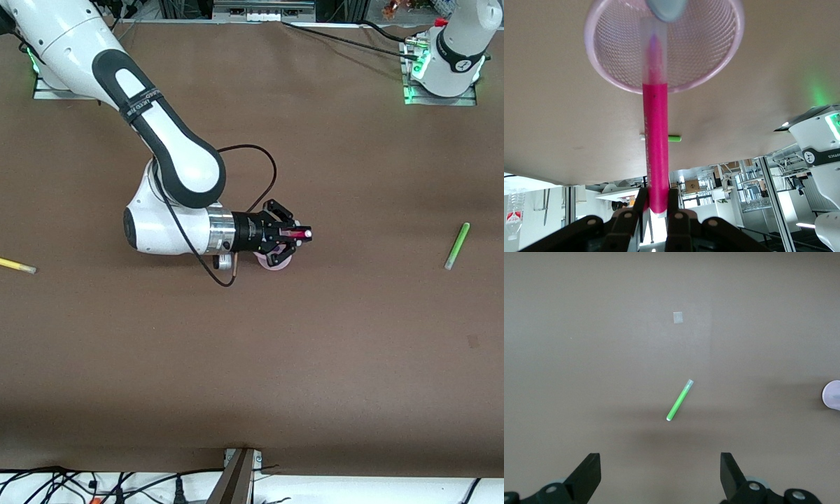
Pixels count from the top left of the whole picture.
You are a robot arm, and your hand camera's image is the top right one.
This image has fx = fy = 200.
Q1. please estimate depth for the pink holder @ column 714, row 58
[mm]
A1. 141 millimetres

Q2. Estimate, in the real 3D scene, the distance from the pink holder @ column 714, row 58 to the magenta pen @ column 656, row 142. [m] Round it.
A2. 0.07 metres

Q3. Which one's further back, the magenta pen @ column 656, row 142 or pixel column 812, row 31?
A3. pixel column 812, row 31

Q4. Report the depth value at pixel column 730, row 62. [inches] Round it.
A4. 12 inches

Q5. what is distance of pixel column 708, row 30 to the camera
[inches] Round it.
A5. 5 inches

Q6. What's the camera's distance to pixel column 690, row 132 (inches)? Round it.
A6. 23 inches

